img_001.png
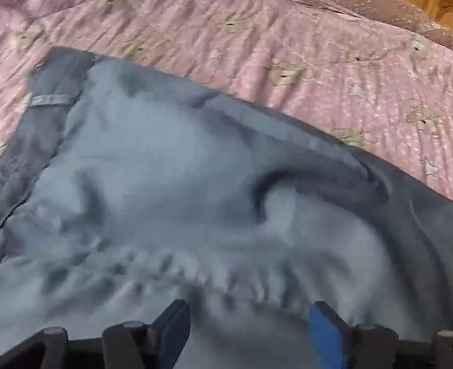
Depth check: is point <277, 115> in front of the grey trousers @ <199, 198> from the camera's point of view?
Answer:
No.
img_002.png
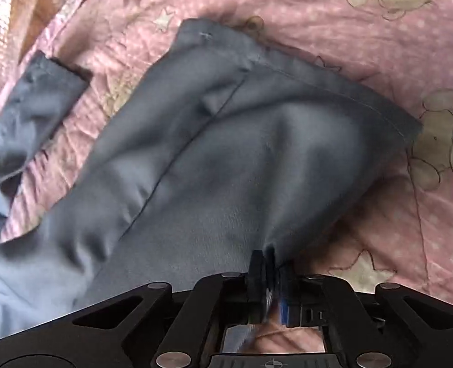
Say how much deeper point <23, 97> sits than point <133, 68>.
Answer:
Around 6.9 centimeters.
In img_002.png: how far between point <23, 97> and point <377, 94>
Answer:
Around 41.7 centimeters.
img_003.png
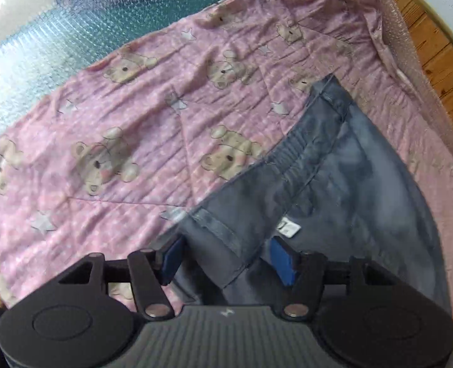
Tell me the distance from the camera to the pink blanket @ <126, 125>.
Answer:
Around 20.4 centimeters.
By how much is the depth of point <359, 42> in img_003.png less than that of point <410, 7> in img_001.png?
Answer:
9.0 centimeters.
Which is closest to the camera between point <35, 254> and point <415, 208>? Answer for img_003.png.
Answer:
Point <35, 254>.
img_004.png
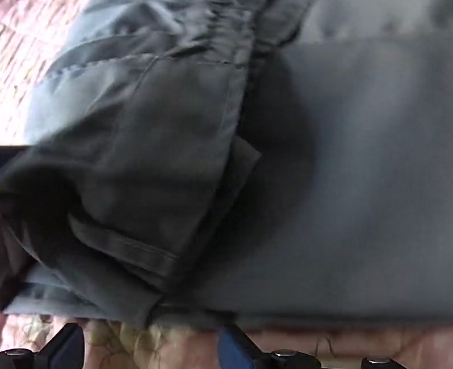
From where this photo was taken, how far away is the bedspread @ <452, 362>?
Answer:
Around 12.5 centimeters.
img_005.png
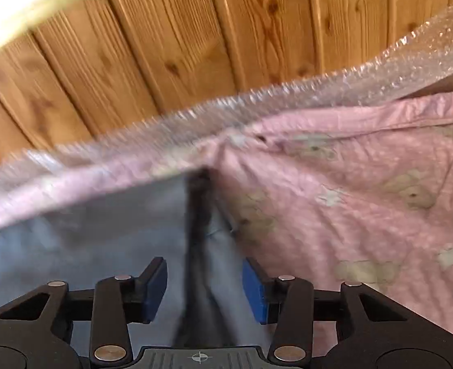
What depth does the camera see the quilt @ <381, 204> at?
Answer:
Around 23.8 centimeters.
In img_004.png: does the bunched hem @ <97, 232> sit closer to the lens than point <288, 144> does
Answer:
Yes.
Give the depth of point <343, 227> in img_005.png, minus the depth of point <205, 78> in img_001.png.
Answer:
-13.9 centimeters.
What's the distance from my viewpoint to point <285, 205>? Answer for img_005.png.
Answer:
Around 26.5 centimeters.
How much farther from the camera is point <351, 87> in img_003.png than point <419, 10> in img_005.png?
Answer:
10.8 centimeters.
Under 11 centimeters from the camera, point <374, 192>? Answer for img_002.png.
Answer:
No.
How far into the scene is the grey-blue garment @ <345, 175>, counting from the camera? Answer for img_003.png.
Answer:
Around 25.6 centimeters.
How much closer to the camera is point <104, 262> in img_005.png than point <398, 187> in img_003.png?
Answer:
3.8 centimeters.
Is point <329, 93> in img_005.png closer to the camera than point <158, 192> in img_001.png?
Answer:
No.
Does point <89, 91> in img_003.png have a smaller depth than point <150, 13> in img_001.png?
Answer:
Yes.
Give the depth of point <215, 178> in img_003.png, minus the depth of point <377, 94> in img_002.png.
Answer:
6.6 centimeters.
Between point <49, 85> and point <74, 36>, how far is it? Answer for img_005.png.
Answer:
Around 7.2 centimeters.
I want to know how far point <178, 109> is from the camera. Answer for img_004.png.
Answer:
Around 17.9 centimeters.
